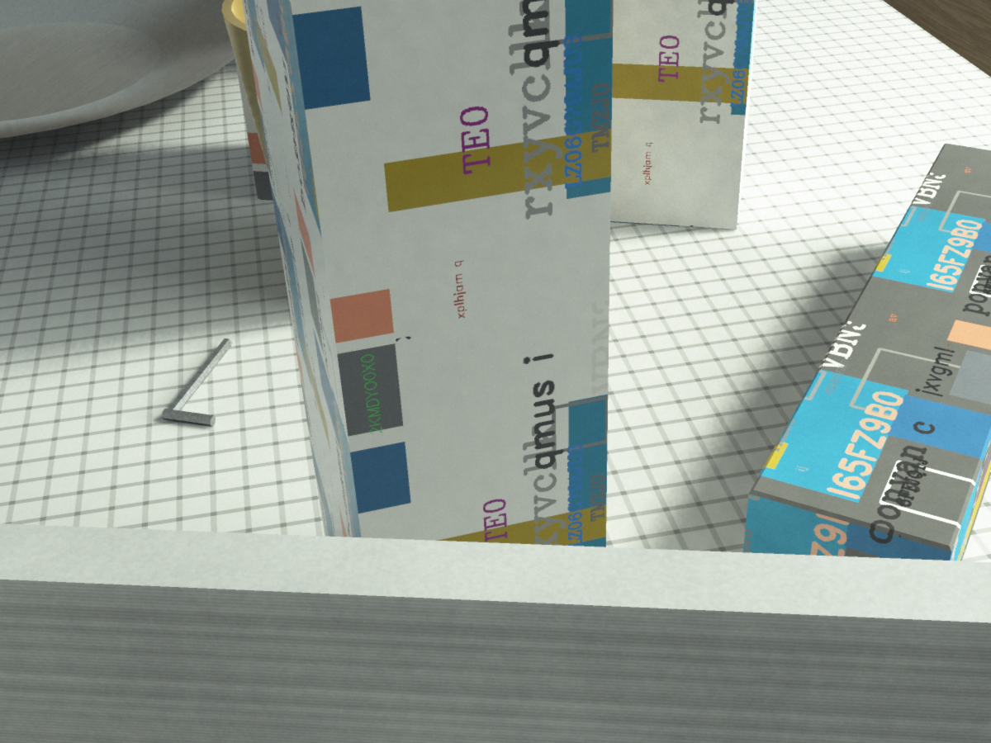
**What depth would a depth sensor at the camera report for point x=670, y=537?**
33.2 cm

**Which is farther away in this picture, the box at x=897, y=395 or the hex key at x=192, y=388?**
the hex key

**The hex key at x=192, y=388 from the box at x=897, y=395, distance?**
20.8 cm

